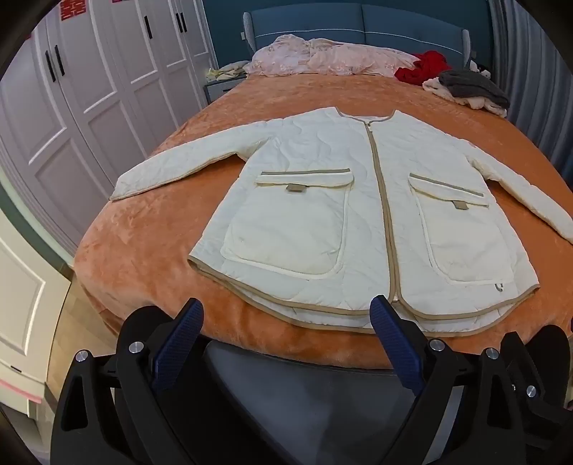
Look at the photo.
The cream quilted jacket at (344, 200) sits 310 mm from the camera.
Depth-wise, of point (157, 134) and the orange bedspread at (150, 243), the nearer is the orange bedspread at (150, 243).
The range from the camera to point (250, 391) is 214 mm.
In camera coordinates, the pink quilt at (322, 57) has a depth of 1035 mm.
